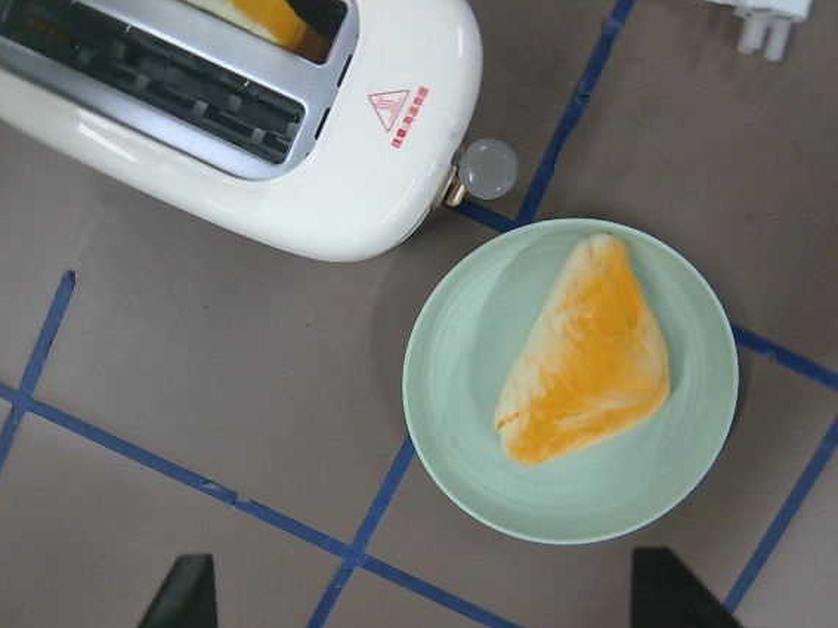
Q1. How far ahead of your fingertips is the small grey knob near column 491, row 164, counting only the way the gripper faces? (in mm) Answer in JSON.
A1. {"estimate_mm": 129}

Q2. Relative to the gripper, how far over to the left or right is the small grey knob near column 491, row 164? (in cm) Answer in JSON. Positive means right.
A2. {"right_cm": 3.8}

